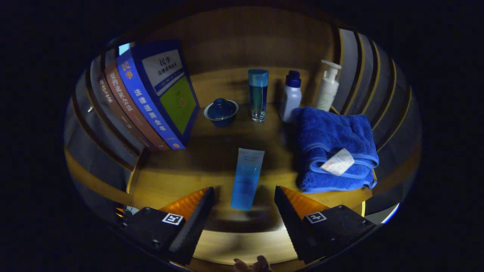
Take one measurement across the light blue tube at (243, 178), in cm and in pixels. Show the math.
Real size ≈ 3.7 cm
Opposite edges: (235, 177), (258, 181)
Size in pixels = √((258 - 235)² + (181 - 177)²) = 23 px
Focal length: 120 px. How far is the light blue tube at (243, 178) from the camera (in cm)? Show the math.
Distance = focal length × real size / size in pixels = 120 × 3.7 / 23 = 19.3 cm
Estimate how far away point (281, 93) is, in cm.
30.6
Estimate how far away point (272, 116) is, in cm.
29.4
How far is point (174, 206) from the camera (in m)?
0.087
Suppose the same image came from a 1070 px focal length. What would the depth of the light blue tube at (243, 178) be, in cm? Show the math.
Distance = focal length × real size / size in pixels = 1070 × 3.7 / 23 = 172.1 cm
